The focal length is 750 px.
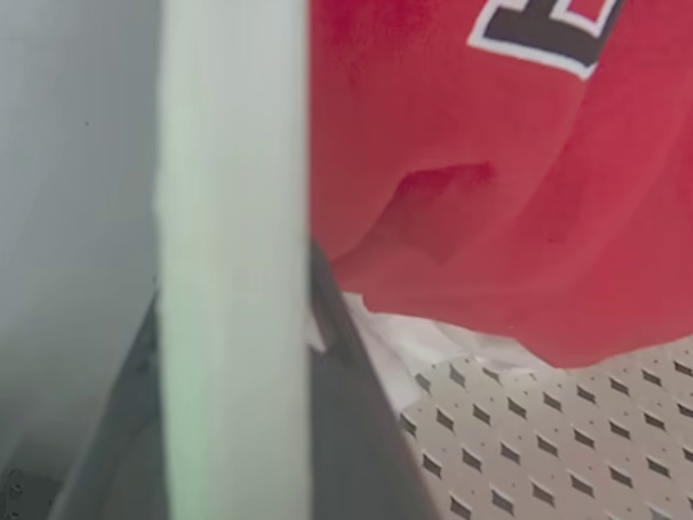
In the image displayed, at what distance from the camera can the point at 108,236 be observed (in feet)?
1.407

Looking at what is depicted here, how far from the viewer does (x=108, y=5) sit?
38.1cm

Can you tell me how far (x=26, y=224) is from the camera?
412 millimetres

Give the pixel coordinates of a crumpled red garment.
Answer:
[515,141]

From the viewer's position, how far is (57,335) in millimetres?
440

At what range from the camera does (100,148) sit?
0.410 metres
